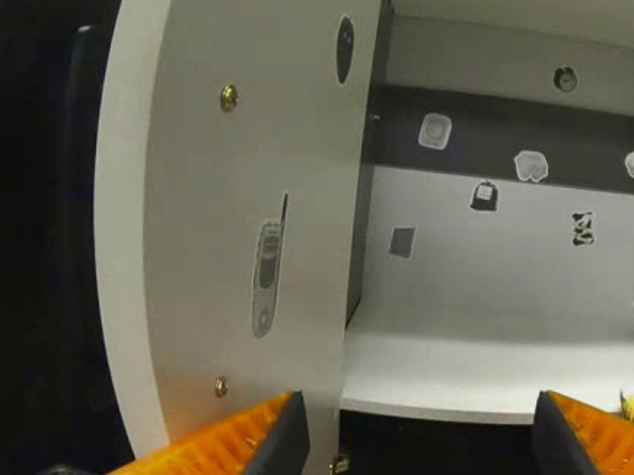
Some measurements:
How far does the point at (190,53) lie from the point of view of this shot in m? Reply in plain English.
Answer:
The range from the camera to the point at (190,53) is 0.097 m.
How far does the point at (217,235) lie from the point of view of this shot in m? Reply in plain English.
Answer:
The range from the camera to the point at (217,235) is 0.130 m.
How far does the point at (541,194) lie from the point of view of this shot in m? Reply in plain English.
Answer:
The range from the camera to the point at (541,194) is 0.580 m.
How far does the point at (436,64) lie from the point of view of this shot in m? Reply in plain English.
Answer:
The range from the camera to the point at (436,64) is 0.582 m.
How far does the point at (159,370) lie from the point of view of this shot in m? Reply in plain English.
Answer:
The range from the camera to the point at (159,370) is 0.106 m.
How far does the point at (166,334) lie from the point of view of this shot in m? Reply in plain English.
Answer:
The range from the camera to the point at (166,334) is 0.109 m.
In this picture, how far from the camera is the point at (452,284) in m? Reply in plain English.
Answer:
The distance between the lens and the point at (452,284) is 0.640 m.
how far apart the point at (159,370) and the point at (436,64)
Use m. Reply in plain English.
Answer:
Taking depth into account, the point at (159,370) and the point at (436,64) are 0.599 m apart.
